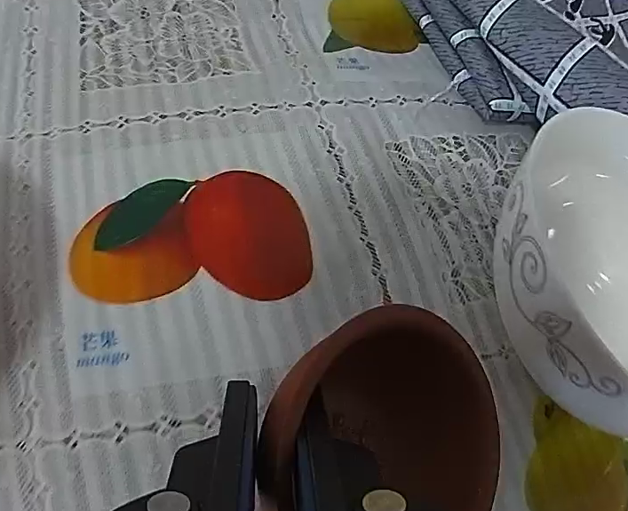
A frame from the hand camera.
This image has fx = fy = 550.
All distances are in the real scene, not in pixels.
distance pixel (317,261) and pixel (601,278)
About 12.9 cm.
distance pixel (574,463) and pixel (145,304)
About 16.2 cm.
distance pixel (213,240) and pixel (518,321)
About 10.5 cm.
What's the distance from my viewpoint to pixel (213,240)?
Estimated at 18.7 cm.
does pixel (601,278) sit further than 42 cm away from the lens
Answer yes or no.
no
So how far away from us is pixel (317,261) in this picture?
Depth: 19.3 cm.
